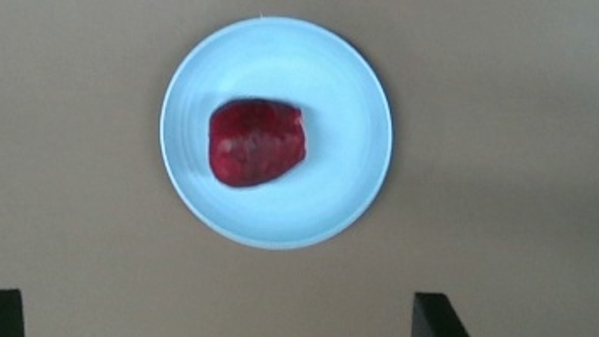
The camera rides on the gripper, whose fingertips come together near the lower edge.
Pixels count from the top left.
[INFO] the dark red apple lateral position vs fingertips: Right 0.7 cm
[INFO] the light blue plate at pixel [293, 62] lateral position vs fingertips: Right 3.9 cm
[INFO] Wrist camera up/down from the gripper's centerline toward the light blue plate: Up
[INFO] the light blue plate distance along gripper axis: 41.4 cm
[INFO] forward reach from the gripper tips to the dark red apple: 35.2 cm
